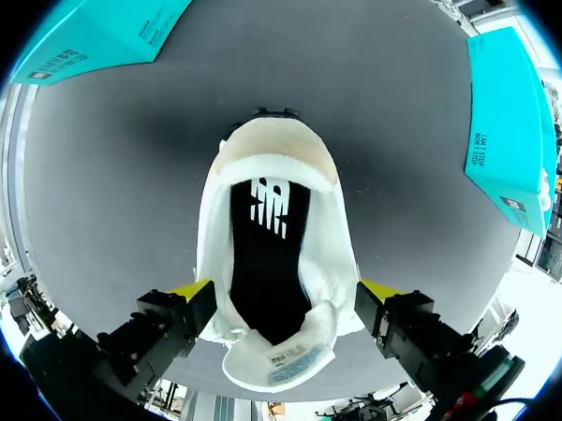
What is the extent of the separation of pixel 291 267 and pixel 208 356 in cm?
26.8

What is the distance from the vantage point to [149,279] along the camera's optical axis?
210 mm

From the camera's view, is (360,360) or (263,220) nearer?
(263,220)

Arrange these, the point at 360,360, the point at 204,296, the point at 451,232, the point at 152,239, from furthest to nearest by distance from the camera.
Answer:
the point at 360,360 → the point at 451,232 → the point at 152,239 → the point at 204,296

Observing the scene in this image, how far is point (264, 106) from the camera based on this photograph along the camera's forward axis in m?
0.165

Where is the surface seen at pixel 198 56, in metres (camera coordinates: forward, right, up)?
(0.144, -0.087, 0.159)

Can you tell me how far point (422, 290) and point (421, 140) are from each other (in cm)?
23.8

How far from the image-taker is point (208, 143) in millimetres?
172

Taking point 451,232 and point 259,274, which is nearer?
point 259,274

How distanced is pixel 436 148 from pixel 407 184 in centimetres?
7.1

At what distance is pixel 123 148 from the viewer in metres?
0.163

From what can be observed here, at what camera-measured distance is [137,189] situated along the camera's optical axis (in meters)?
0.178

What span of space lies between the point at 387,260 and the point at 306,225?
143 mm

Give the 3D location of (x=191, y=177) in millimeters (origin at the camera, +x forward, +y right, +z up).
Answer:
(179, -89, 33)

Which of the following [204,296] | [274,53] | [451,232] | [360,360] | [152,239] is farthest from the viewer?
[360,360]

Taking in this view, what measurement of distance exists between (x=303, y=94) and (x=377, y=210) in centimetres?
14.5

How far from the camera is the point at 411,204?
201 mm

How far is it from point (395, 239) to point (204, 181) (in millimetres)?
228

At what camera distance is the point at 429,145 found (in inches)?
7.15

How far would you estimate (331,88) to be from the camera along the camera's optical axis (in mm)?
162

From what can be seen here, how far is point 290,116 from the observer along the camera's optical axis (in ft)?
0.553

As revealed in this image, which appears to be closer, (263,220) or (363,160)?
(263,220)

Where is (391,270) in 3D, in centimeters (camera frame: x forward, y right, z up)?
(22.6, 14.9, -8.1)
